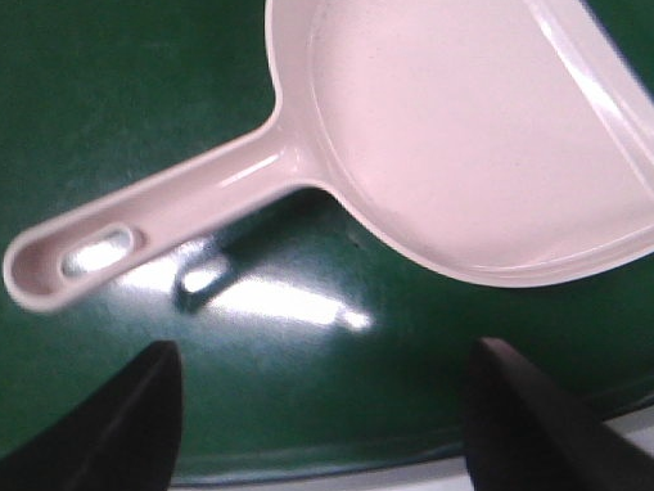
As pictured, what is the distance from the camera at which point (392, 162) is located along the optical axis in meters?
0.33

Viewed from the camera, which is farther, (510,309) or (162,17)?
(162,17)

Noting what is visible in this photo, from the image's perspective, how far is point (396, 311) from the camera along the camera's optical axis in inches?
12.62

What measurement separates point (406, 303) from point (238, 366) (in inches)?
3.59

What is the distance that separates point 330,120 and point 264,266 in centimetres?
8.4

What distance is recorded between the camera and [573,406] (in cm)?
9.2

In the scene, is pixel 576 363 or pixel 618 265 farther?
pixel 576 363

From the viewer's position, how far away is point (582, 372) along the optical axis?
30.8cm

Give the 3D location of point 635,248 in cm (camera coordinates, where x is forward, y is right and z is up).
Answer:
(29.3, 14.1, -0.1)

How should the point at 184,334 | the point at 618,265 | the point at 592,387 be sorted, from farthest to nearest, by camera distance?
the point at 184,334 → the point at 592,387 → the point at 618,265

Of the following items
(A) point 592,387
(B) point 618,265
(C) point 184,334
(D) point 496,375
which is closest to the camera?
(D) point 496,375

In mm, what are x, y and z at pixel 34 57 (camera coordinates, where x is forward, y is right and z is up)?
(355, -164, 106)

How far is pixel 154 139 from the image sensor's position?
1.124 ft

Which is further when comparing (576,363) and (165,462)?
(576,363)

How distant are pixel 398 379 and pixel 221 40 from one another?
0.670ft

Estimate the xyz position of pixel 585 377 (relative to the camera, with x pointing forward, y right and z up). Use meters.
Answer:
(0.308, 0.123, -0.063)

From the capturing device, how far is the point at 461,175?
0.32 m

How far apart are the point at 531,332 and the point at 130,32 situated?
0.27m

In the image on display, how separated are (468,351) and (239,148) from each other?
150 millimetres

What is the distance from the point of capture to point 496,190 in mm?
322

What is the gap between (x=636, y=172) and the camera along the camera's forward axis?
317mm

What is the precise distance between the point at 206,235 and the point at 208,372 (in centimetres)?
7.0

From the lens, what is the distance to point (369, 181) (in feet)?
1.07
